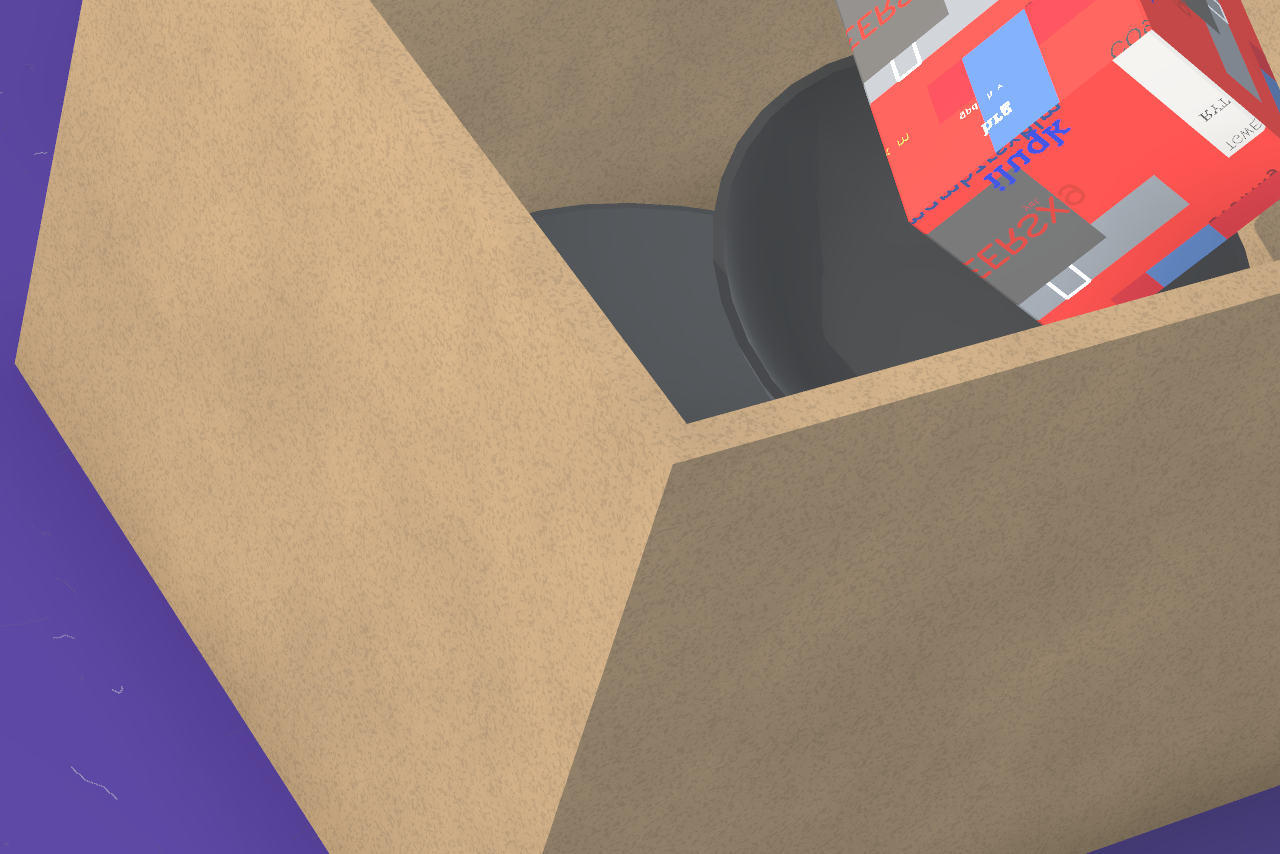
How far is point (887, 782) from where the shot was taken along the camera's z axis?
3.748 ft

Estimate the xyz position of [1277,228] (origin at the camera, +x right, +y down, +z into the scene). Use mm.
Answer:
(193, -60, 1380)

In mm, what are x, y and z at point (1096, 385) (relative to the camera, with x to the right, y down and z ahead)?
(106, -10, 1056)

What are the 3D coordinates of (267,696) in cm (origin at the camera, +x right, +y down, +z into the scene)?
(-9.7, 7.0, 118.3)

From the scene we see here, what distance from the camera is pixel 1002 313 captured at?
1.22m

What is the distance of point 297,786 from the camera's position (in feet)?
3.87

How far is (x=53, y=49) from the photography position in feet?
4.48

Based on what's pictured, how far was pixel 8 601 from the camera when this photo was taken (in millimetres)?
1208

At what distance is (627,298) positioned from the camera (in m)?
1.28

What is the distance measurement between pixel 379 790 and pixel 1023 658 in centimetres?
16.4

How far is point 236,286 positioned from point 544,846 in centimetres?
17.0

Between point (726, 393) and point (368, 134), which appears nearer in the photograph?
point (368, 134)

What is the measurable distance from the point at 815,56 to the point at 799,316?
0.17m

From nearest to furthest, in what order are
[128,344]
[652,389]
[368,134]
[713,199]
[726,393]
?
[652,389] → [368,134] → [128,344] → [726,393] → [713,199]

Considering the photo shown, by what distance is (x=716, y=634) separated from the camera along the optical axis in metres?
1.04

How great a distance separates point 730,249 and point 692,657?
0.16 m

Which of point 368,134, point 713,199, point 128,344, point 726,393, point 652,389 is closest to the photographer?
point 652,389

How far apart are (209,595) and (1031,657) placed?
0.722ft

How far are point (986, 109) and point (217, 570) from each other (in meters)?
0.24

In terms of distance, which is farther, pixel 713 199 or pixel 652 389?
pixel 713 199

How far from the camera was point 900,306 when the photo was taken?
1.21m

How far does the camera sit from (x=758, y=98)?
1.35 m

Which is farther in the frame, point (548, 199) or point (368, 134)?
point (548, 199)
